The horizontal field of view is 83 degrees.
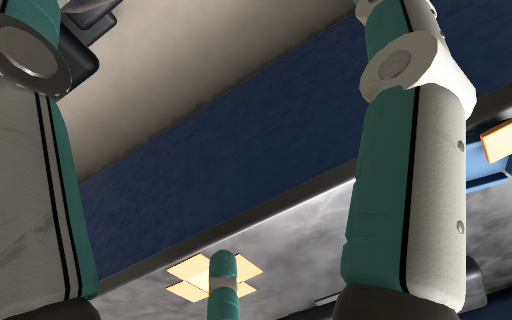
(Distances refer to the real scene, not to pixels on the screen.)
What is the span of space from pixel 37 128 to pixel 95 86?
1.403 meters

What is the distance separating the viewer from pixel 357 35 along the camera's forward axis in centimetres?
95.0

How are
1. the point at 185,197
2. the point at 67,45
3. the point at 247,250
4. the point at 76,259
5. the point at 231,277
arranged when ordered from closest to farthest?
the point at 76,259 < the point at 231,277 < the point at 247,250 < the point at 67,45 < the point at 185,197

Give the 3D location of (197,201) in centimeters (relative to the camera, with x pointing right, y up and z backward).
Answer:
(-16.7, -11.9, -83.3)

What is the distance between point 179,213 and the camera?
0.843m

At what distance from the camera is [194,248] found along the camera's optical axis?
63.7cm

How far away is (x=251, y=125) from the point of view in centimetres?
94.5

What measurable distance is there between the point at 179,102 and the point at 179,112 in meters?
0.053

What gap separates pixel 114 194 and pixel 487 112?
1199 millimetres

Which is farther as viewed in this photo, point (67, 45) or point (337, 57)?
point (337, 57)

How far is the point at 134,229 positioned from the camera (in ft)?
3.019

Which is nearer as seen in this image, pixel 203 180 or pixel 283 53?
pixel 203 180

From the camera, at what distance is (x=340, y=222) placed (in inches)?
24.03

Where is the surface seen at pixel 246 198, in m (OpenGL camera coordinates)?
(-0.024, -0.096, -0.728)

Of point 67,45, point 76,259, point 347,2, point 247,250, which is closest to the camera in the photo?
point 76,259

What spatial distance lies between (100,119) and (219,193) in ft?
2.873

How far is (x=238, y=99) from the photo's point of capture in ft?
3.689

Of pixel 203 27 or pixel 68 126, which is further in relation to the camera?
pixel 68 126

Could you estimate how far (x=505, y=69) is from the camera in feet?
1.848

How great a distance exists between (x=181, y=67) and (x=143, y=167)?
447 millimetres

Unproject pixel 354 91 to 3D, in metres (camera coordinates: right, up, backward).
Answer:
(0.260, 0.181, -0.771)

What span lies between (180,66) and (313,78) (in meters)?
0.600

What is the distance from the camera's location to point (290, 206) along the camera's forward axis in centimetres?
56.9
